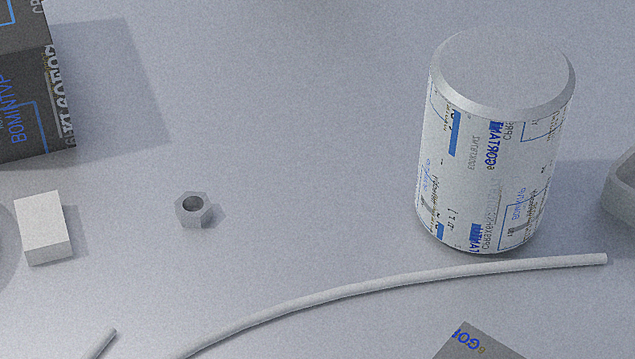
What depth would a depth sensor at the camera report for the nut @ (194, 202) (centimeters)? Round it. Don't use digits.
Answer: Sixty centimetres.
What's the depth to the block @ (43, 228) (centimeters)? Round it. Don't use digits.
Answer: Fifty-eight centimetres.
Out of the can @ (491, 136) and the spot at (170, 50), which one is the farther away?
Answer: The spot at (170, 50).
